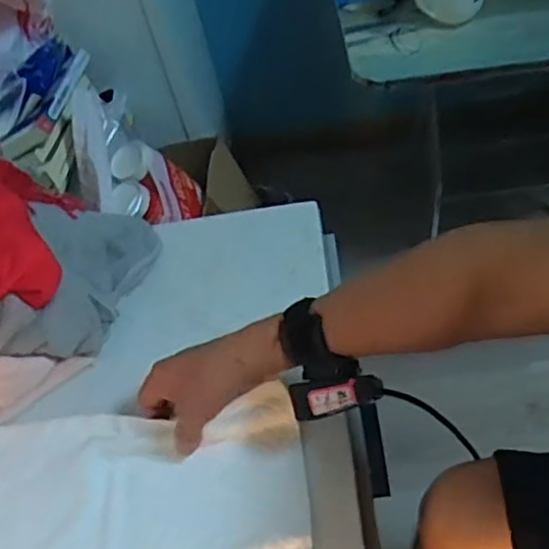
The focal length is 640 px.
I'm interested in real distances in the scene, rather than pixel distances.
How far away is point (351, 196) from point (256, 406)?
784 mm

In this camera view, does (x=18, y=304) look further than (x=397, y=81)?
No

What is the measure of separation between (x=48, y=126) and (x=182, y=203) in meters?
0.18

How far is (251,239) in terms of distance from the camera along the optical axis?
0.74 metres

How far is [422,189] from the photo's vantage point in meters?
1.25

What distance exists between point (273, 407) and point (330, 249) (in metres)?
0.28

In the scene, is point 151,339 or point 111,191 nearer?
point 151,339

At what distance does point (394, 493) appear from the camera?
92.4 centimetres

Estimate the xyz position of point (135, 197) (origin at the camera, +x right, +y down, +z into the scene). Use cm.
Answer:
(-16.7, -9.2, 83.4)

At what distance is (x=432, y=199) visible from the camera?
1.26 meters

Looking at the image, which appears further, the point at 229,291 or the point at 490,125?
the point at 490,125

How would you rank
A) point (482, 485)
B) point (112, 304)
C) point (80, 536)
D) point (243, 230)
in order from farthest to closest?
1. point (243, 230)
2. point (112, 304)
3. point (80, 536)
4. point (482, 485)

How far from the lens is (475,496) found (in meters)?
0.48

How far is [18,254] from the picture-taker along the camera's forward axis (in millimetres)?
606

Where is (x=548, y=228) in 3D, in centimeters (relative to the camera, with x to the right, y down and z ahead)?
(15.6, -2.6, 35.1)

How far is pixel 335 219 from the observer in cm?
133.3

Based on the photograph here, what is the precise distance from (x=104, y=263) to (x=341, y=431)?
11.97 inches

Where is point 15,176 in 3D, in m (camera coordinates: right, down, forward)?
(-0.257, -0.096, 0.701)

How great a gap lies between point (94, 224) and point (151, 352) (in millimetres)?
150

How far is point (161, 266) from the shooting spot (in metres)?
0.73

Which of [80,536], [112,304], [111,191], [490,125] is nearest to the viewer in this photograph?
[80,536]

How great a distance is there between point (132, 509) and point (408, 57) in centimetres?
60.1

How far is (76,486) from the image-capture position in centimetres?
57.4
